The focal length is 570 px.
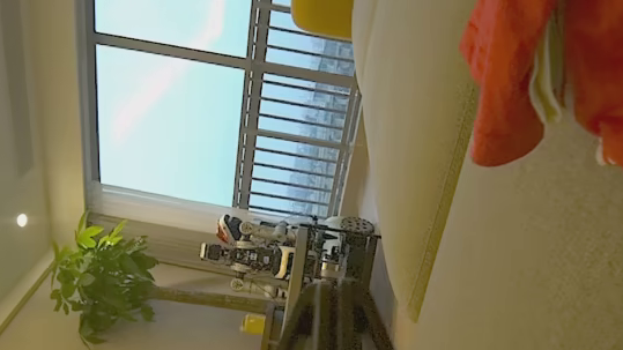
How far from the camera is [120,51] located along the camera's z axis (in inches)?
167.72

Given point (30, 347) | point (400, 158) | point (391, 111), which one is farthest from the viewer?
point (30, 347)

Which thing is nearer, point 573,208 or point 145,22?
point 573,208

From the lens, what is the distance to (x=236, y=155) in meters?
4.54

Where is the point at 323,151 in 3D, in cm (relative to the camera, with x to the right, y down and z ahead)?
(9.0, -17.1, 445.0)

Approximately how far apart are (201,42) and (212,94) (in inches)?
14.70

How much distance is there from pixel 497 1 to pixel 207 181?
452.9 cm

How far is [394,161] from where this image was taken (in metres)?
0.86

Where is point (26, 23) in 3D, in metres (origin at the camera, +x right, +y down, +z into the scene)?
(-1.835, -0.964, 3.849)

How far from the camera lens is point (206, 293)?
156.54 inches

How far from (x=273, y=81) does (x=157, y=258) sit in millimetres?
1569

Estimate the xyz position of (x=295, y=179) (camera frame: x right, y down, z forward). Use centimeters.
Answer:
(-12.8, 4.2, 457.3)

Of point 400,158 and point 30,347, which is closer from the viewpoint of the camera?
point 400,158

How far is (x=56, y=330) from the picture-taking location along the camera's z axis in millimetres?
3685

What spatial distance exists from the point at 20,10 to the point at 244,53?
1.44m

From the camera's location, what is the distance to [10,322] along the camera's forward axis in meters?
3.70

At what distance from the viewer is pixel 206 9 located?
13.487 ft

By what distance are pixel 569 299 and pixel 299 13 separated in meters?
2.89

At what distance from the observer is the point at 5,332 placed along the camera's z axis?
11.861ft

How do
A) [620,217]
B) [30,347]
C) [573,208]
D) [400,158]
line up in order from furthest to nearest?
[30,347] > [400,158] > [573,208] > [620,217]

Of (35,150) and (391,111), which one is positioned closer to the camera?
(391,111)

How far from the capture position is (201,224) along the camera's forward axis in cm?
455.2

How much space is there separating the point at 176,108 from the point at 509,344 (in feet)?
14.16
